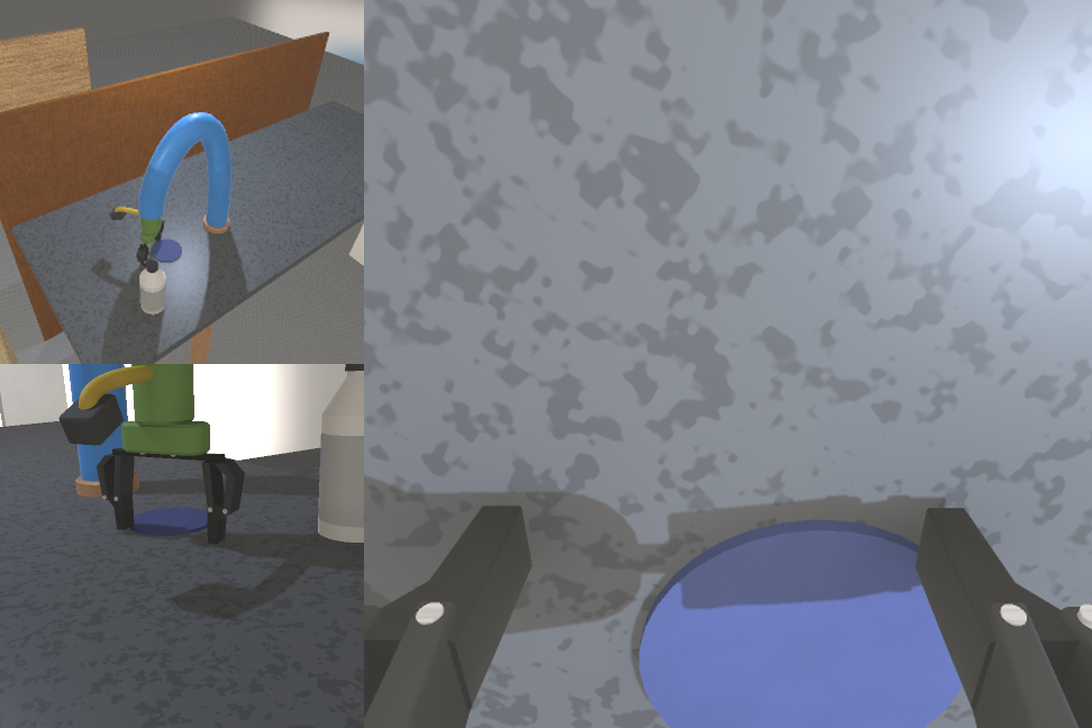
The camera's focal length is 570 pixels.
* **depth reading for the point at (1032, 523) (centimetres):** 14.7
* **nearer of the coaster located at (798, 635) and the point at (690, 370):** point at (690, 370)
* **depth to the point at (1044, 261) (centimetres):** 11.9
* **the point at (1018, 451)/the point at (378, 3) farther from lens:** point at (1018, 451)
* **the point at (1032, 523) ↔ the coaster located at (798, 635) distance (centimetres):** 6.8
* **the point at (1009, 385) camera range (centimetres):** 13.0
